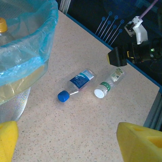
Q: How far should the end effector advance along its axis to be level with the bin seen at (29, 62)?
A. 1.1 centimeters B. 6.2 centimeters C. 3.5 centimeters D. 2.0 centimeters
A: B
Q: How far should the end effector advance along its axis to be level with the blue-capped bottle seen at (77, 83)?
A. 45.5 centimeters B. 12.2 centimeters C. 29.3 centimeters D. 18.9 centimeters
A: C
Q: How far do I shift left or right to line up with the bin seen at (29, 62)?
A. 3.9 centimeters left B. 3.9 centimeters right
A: A
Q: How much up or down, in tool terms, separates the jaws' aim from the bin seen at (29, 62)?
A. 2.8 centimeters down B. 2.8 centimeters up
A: B
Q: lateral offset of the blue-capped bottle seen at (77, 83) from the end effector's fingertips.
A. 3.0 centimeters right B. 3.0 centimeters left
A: A
